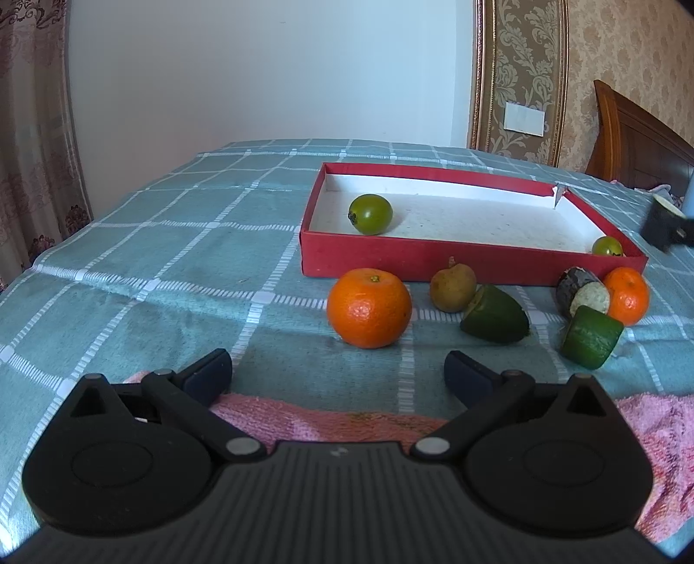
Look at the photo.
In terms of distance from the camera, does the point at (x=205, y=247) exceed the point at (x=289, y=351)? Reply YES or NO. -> YES
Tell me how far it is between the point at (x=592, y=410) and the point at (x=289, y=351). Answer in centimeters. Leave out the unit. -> 14.1
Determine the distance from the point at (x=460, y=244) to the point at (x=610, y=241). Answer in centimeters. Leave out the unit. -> 18.3
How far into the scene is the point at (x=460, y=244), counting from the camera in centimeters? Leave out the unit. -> 19.5
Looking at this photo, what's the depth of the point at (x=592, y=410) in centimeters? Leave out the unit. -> 6.7
